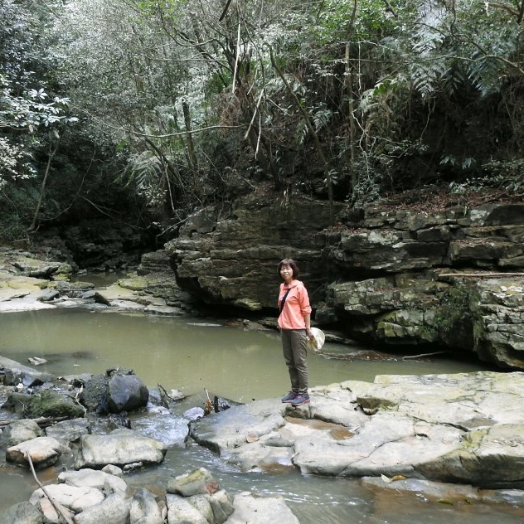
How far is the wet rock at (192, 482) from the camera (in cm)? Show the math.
Opposite edges: (166, 489), (216, 481)
Actual size ≈ 39.6 cm
Size in pixels = √((216 − 166)² + (489 − 481)²) = 51 px
Focal length ≈ 480 px
Depth = focal length × actual size ÷ size in pixels = 480 × 39.6 ÷ 51 = 372.7 cm
